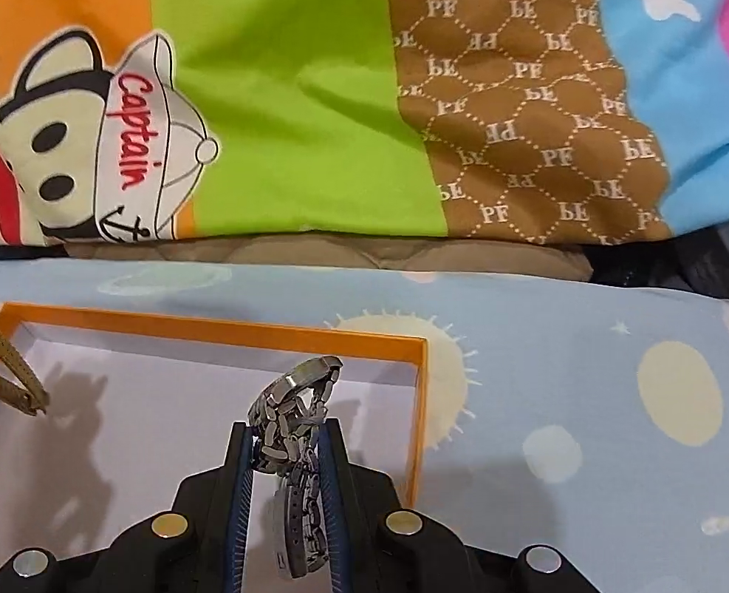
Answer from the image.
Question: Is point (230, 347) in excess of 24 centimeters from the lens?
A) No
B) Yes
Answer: A

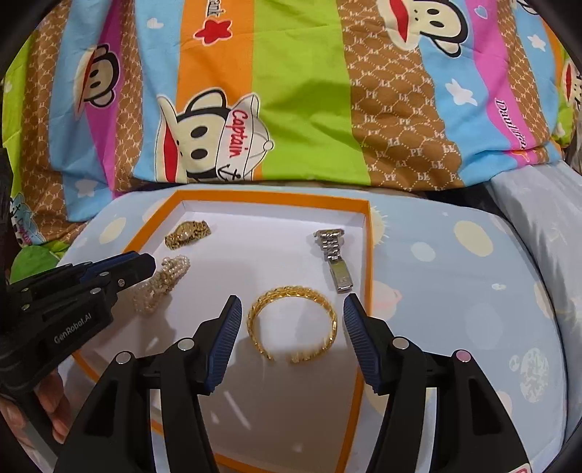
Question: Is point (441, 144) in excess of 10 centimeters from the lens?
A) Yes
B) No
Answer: A

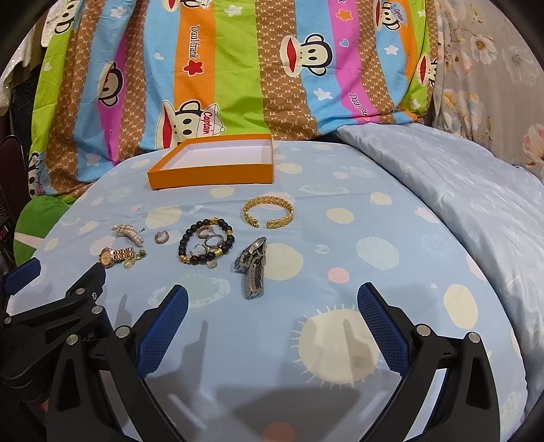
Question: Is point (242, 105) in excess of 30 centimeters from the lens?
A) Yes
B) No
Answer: A

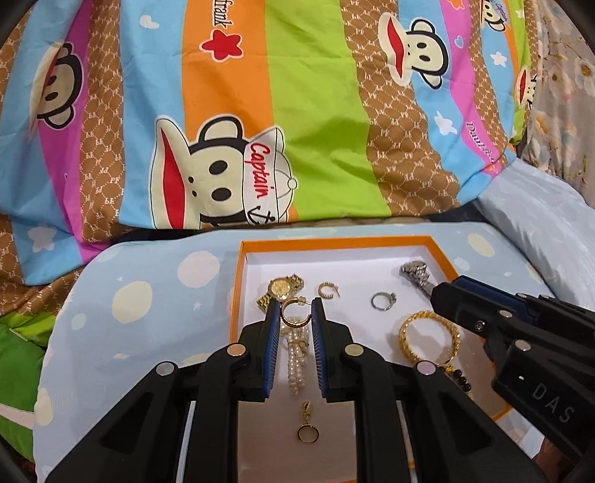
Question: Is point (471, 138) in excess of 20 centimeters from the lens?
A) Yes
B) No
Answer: A

